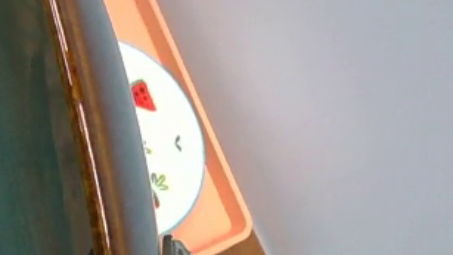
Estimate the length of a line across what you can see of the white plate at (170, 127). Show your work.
Real span ≈ 15.8 cm
Opposite edges: (155, 61), (187, 214)
Apparent span = √((187 − 155)² + (214 − 61)²) = 156 px
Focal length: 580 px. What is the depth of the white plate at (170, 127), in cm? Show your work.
Distance from the camera = focal length × real span / apparent span = 580 × 15.8 / 156 = 58.7 cm
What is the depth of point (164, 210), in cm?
54.3
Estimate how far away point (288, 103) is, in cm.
56.1
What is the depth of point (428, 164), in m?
0.480
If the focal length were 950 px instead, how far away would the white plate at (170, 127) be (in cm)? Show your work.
Distance from the camera = focal length × real span / apparent span = 950 × 15.8 / 156 = 96.2 cm
